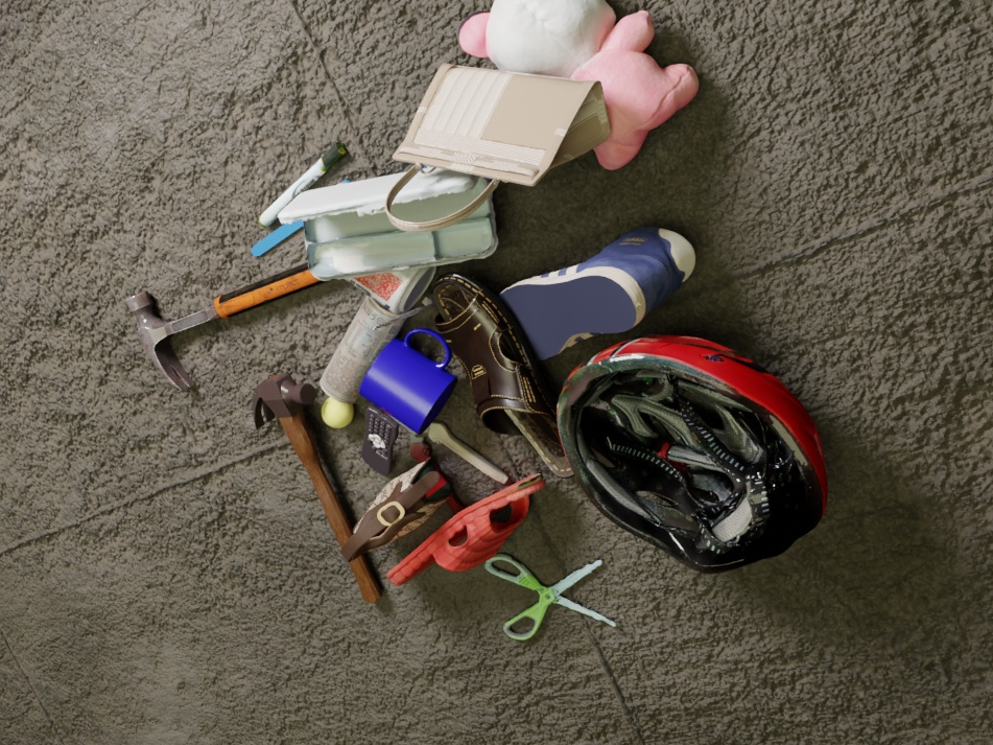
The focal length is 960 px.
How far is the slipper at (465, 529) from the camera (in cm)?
112.5
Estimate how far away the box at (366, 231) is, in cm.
96.2
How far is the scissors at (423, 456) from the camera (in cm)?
115.2
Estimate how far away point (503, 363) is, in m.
1.000
